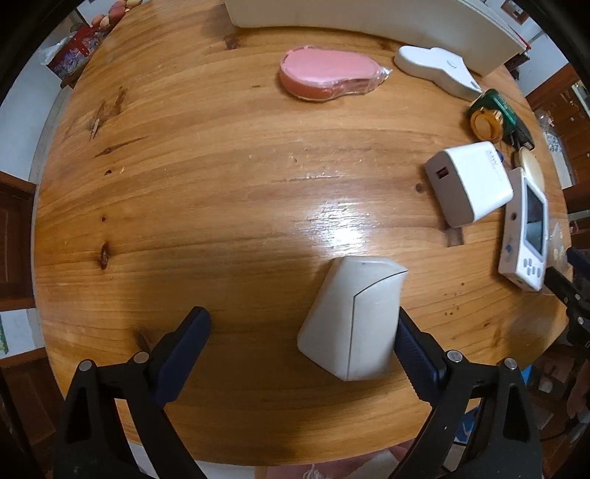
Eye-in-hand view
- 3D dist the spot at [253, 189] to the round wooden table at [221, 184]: 0.02 meters
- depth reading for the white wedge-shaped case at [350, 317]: 0.09 meters
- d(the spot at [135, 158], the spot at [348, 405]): 0.21 meters
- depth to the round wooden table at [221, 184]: 0.12 meters
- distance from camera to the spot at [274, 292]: 0.11 meters
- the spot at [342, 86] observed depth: 0.11 meters
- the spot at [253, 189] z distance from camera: 0.12 meters
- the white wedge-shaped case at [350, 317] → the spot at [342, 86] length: 0.13 meters
